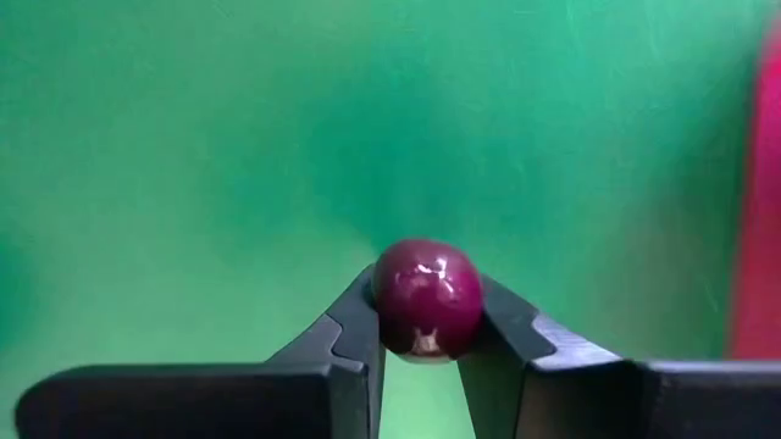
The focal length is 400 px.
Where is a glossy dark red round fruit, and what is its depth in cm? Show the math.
Position in the image: (427, 285)
Edges: (427, 240), (427, 360)
Size in pixels = 360 - 240 = 120 px
Actual size ~ 2.3 cm
Depth = focal length * actual size / size in pixels = 400 * 2.3 / 120 = 7.7 cm
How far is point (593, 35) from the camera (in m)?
0.109
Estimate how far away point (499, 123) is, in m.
0.115
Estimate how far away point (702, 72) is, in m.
0.113
